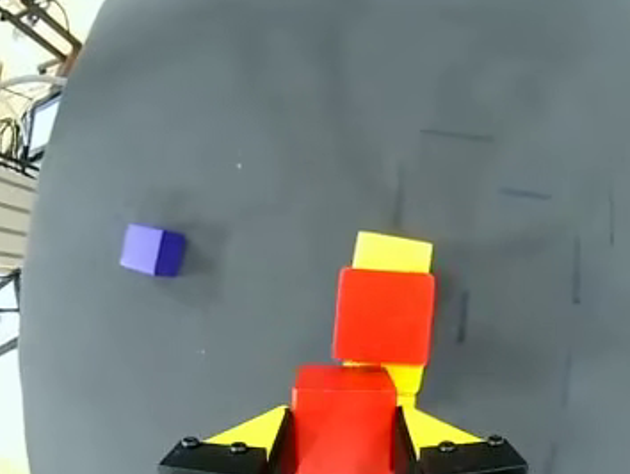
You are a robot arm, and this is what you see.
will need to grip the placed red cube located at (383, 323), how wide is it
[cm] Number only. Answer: 3.0
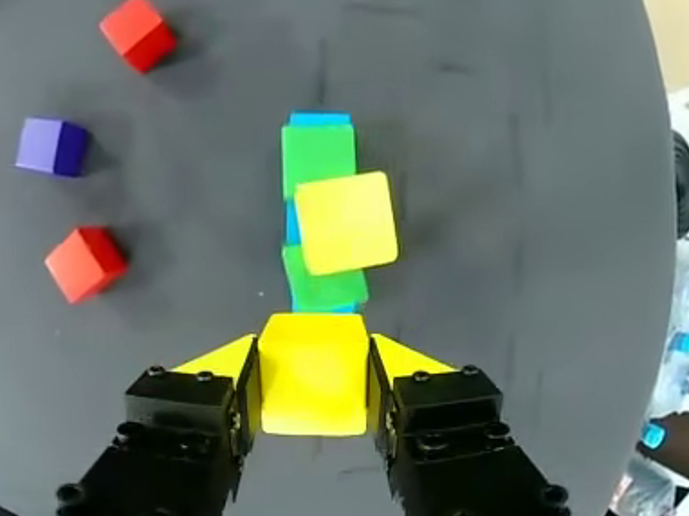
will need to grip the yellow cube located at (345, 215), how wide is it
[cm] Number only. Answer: 3.1
